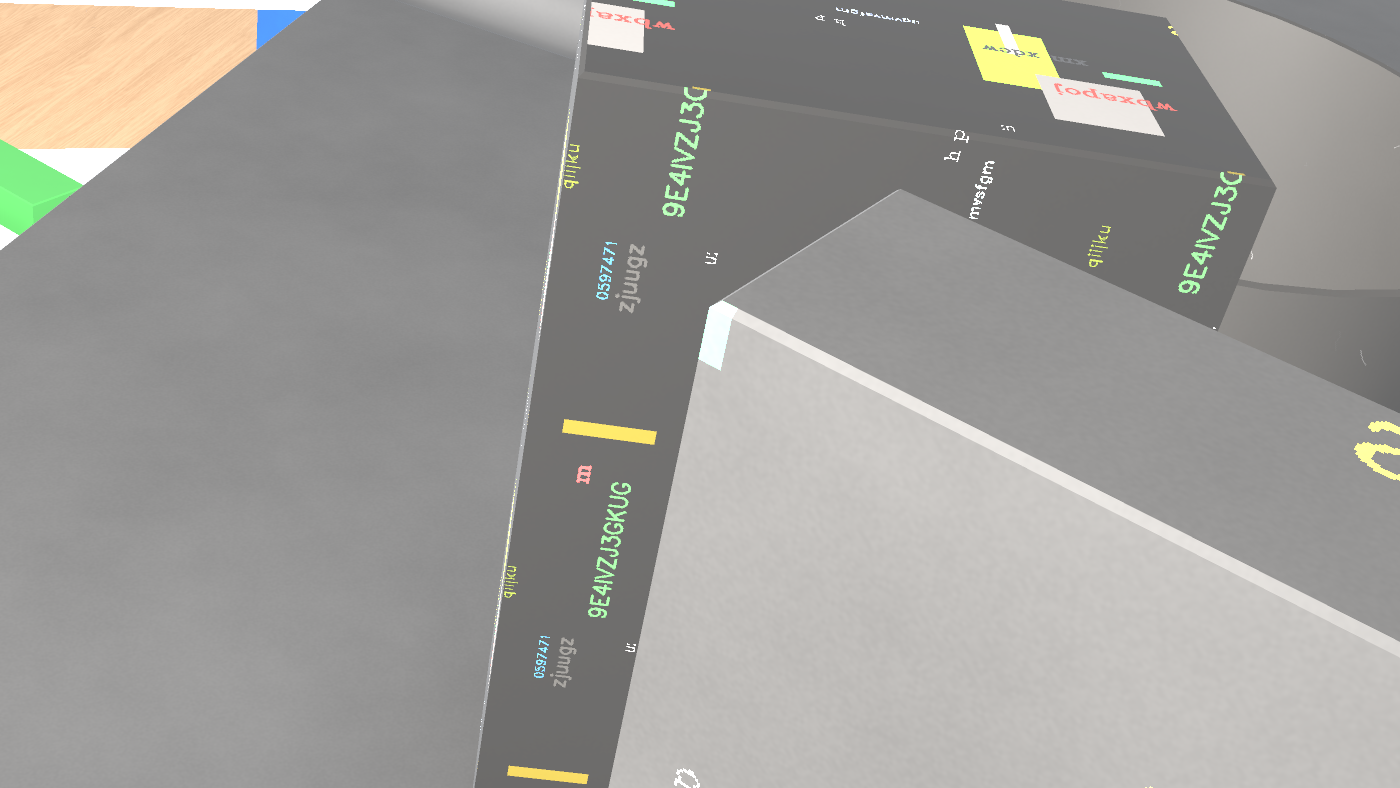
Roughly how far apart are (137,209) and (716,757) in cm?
39.2

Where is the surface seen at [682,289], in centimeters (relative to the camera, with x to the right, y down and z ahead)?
(-0.3, -1.6, 25.4)

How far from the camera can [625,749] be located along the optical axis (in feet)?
0.621

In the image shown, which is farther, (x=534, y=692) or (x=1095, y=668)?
(x=534, y=692)

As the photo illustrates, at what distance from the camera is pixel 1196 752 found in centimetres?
14.6

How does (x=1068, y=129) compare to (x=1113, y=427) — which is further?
(x=1068, y=129)

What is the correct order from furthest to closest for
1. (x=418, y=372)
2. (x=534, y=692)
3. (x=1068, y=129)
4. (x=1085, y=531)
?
(x=418, y=372), (x=534, y=692), (x=1068, y=129), (x=1085, y=531)

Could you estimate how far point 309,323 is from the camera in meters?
0.484

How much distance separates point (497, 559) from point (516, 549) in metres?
0.133

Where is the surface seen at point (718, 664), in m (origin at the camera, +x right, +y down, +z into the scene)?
(0.002, 0.028, 0.176)

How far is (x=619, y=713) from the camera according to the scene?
30.4 cm

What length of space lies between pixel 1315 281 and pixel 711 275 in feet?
1.042

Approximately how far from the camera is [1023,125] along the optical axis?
9.70 inches

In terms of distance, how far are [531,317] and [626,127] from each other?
272 mm

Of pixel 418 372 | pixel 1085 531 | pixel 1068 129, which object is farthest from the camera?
pixel 418 372

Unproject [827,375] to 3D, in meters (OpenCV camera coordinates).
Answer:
(0.012, -0.002, 0.153)

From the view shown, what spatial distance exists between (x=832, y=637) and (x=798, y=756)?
17 mm

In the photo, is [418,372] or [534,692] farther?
[418,372]

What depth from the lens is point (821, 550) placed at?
16.1 cm

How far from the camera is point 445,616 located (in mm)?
393

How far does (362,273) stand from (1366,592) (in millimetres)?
409

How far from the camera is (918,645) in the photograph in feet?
0.522

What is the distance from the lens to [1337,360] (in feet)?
1.197
